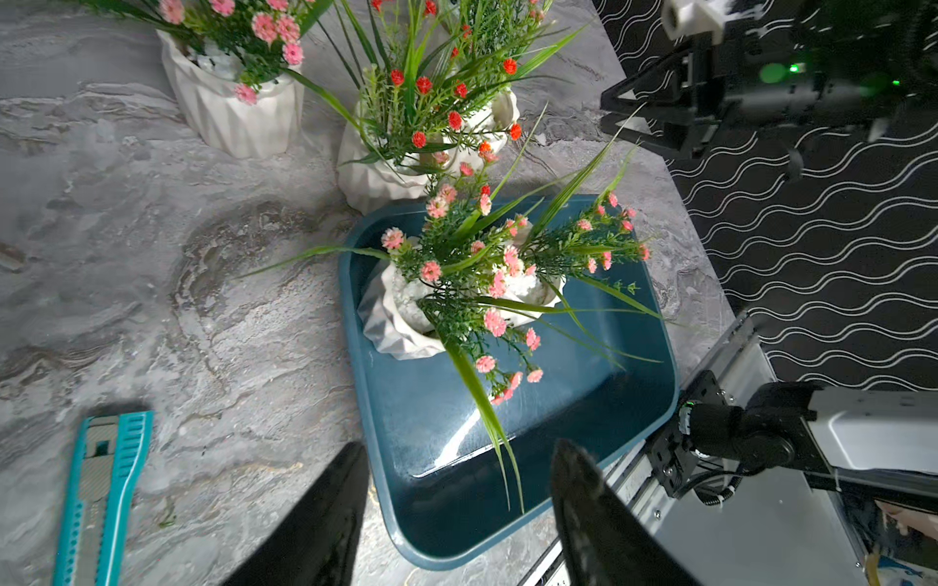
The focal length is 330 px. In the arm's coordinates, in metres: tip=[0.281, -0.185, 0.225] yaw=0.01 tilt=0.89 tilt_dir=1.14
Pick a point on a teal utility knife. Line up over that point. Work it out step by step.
Teal utility knife: at (112, 444)
Going straight down, the gripper lands at: (363, 423)
Offset right in the image ≈ -0.138 m
Offset up in the image ≈ -0.010 m
Image right, in the arm's axes = (cos(yaw), sin(yaw)) = (cos(0.01), sin(0.01)) = (1.000, 0.010)
Image up, in the arm's axes = (-sin(yaw), cos(yaw)) = (-0.010, 1.000)
Move = offset right × image right + offset up × image up = -0.138 × (1.000, 0.010) + (-0.010) × (-0.010, 1.000) = (-0.138, -0.011) m
Target = tip + move = (0.281, -0.185) + (-0.138, -0.011) = (0.143, -0.196) m
Distance to move = √((-0.138)² + (-0.011)²) = 0.138 m
Lined up already (within 0.02 m)? 0.138 ≥ 0.02, so no
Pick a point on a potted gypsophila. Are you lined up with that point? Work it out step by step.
Potted gypsophila: at (229, 41)
Going straight down, the gripper lands at: (363, 423)
Offset right in the image ≈ -0.104 m
Offset up in the image ≈ 0.206 m
Image right, in the arm's axes = (cos(yaw), sin(yaw)) = (cos(0.01), sin(0.01)) = (1.000, 0.010)
Image up, in the arm's axes = (-sin(yaw), cos(yaw)) = (-0.010, 1.000)
Move = offset right × image right + offset up × image up = -0.104 × (1.000, 0.010) + 0.206 × (-0.010, 1.000) = (-0.106, 0.205) m
Target = tip + move = (0.281, -0.185) + (-0.106, 0.205) = (0.175, 0.020) m
Distance to move = √((-0.106)² + 0.205²) = 0.231 m
Lined up (within 0.02 m)? 0.231 ≥ 0.02, so no
